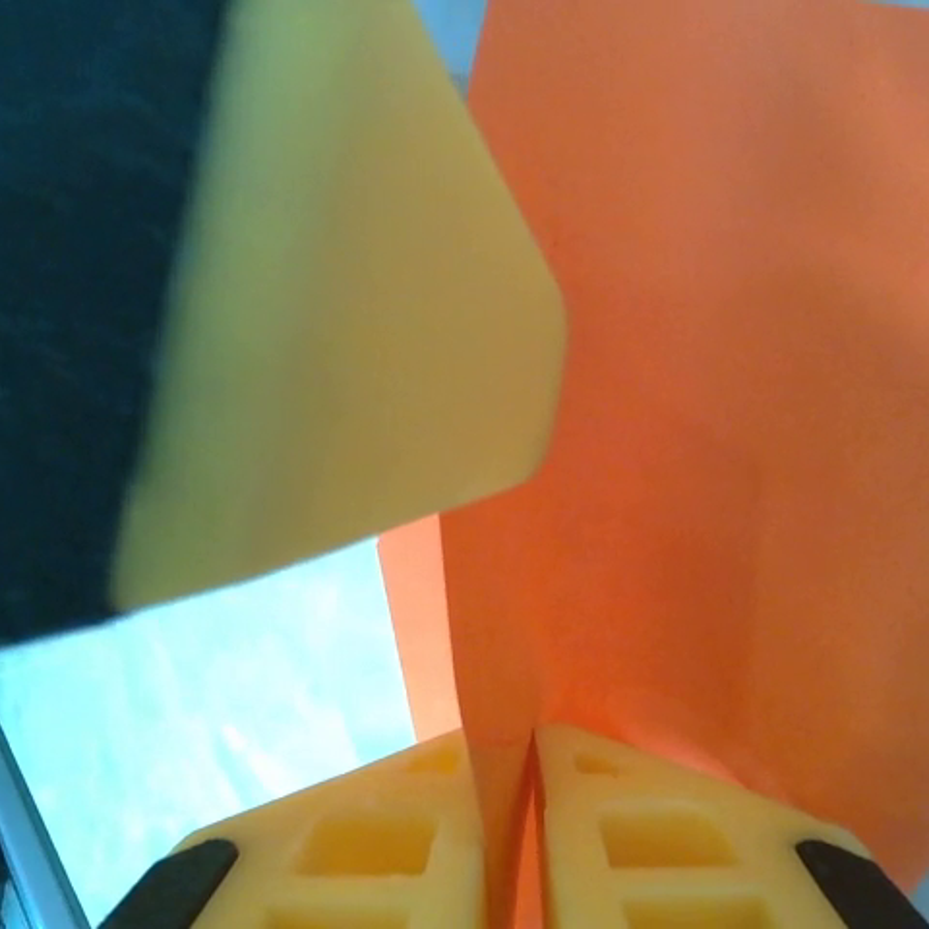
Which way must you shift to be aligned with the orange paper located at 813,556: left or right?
Looks like right.
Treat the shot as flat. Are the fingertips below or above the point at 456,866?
In the shot, the fingertips are above the point at 456,866.
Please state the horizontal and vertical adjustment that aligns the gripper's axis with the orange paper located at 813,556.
You'd move 3.5 cm right and 2.3 cm up.
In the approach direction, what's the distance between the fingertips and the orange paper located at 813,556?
Around 0.9 cm to go.
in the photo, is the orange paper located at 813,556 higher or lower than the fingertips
The orange paper located at 813,556 is higher in the photo.
